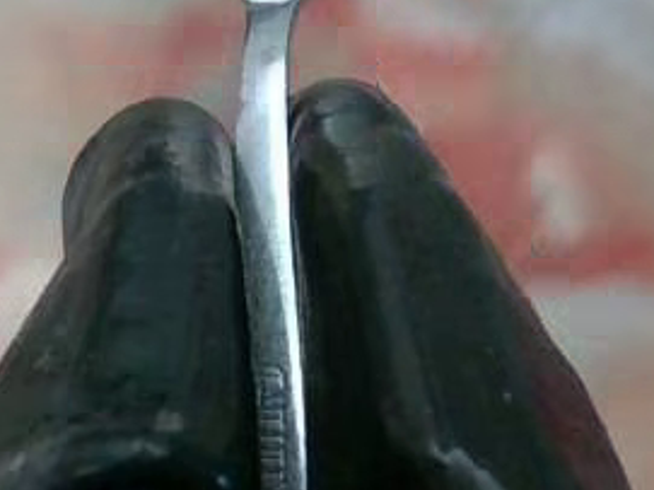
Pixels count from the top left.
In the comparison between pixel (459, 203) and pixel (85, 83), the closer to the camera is pixel (459, 203).
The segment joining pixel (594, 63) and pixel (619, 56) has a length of 8 millimetres.
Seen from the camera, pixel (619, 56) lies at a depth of 254 millimetres.
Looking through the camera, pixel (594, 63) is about 251 millimetres away.
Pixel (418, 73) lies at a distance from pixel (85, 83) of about 79 millimetres.
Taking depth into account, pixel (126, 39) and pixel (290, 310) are 164 millimetres apart.
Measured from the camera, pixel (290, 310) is 76 millimetres away.
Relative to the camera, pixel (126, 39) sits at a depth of 225 millimetres.
